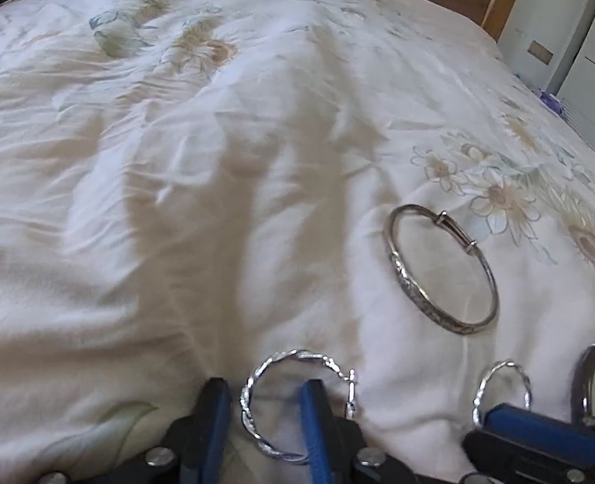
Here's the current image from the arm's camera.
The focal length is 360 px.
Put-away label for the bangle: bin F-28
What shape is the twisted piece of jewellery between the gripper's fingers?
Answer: It is a round hoop.
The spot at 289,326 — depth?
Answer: Around 11.2 cm
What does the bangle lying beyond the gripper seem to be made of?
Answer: Silver-coloured metal
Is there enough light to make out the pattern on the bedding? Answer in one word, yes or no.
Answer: Yes
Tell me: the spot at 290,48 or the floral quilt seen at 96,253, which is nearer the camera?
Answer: The floral quilt seen at 96,253
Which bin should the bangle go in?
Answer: The bangle should go in bin F-28.
